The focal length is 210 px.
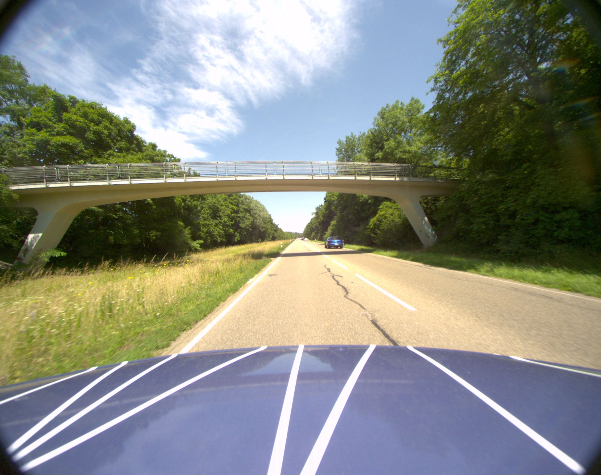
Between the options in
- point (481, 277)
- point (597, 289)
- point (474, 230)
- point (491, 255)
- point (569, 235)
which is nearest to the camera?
point (597, 289)

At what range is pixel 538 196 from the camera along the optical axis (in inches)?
341

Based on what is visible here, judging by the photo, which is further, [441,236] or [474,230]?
[441,236]

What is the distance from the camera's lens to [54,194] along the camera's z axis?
45.2 feet

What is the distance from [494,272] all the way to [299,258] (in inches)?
450

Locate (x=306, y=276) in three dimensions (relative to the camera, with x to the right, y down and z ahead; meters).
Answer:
(0.22, 1.56, 9.04)

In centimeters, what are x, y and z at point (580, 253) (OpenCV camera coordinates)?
(1184, 56, 897)

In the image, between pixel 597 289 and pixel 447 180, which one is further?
pixel 447 180

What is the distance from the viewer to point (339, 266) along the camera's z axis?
468 inches

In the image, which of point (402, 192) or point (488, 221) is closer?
point (488, 221)

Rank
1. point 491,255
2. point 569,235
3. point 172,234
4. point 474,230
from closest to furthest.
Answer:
point 569,235 < point 491,255 < point 474,230 < point 172,234

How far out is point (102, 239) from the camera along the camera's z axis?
60.5ft

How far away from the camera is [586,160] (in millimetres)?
12020

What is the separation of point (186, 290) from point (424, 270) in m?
9.89

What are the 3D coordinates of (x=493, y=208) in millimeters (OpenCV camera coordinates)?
(10400, -1678, 11463)

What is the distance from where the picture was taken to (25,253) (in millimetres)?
13580

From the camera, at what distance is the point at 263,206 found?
67.7m

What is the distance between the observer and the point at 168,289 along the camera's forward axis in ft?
19.2

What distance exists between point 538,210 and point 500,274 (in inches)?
196

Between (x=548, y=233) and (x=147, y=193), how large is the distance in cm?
2256

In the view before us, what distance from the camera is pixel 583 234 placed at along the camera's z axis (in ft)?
28.5

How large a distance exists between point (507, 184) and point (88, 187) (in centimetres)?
2437

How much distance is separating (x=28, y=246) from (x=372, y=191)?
1095 inches
